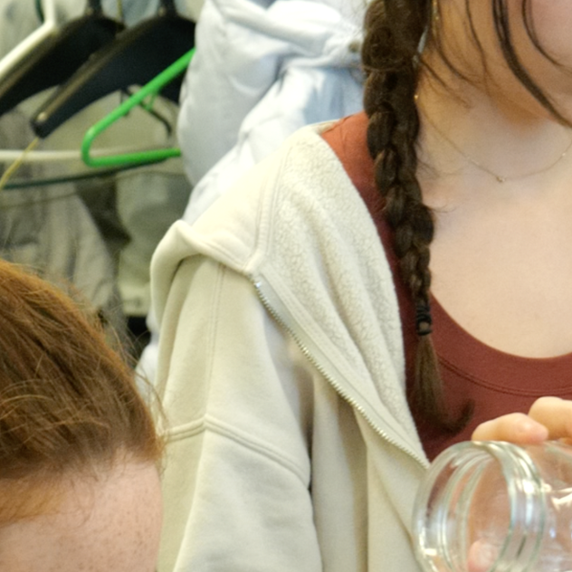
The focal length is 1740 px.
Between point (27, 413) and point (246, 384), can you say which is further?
point (246, 384)

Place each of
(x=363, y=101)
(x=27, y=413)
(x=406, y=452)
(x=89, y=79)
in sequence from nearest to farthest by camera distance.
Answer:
(x=27, y=413) → (x=406, y=452) → (x=363, y=101) → (x=89, y=79)

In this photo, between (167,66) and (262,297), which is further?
(167,66)

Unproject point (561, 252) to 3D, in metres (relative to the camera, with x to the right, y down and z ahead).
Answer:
(0.21, -0.03, 1.35)

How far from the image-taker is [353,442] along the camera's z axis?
1270 mm

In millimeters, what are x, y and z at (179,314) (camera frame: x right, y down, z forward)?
(-80, 22, 1309)

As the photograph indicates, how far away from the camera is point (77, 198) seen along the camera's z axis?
2089mm

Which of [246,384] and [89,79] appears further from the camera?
[89,79]

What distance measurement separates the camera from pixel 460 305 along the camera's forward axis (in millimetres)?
1304

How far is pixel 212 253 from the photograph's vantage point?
1.26 meters

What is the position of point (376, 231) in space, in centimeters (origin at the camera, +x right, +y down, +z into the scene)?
(7, -4, 129)

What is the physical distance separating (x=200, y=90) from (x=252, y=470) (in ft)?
2.22

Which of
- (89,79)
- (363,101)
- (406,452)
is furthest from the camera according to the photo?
(89,79)

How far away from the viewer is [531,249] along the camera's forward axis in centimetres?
134

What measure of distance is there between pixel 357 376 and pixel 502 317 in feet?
0.47

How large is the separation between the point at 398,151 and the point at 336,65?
1.54ft

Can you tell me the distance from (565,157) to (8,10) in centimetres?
132

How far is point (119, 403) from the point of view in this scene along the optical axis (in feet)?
3.11

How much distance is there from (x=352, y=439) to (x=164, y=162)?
2.99 feet

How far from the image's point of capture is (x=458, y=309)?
1.30m

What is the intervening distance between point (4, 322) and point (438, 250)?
1.55ft

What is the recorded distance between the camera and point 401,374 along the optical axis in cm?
126

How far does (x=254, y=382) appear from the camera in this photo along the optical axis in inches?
48.9
